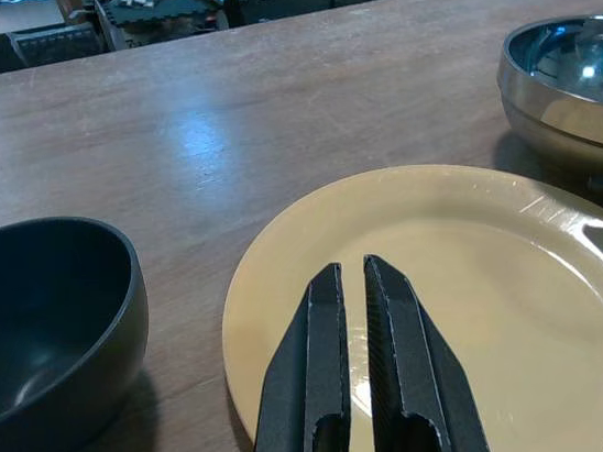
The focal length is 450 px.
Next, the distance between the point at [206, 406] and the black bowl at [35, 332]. 8.2 cm
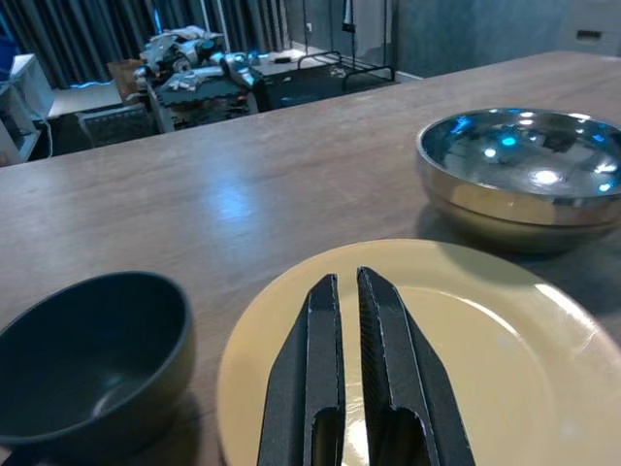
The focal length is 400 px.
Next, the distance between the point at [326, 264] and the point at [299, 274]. 2.1 cm
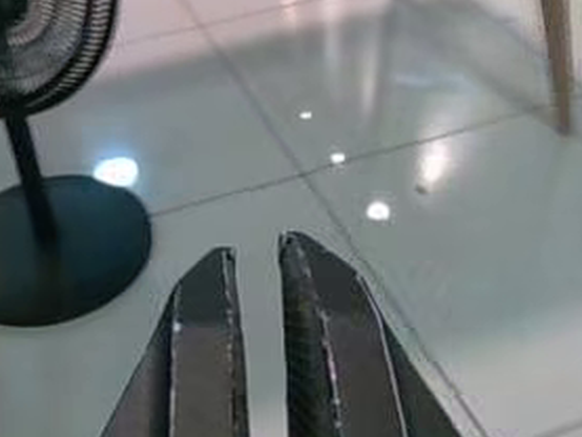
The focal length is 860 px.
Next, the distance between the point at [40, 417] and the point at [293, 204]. 45.4 cm
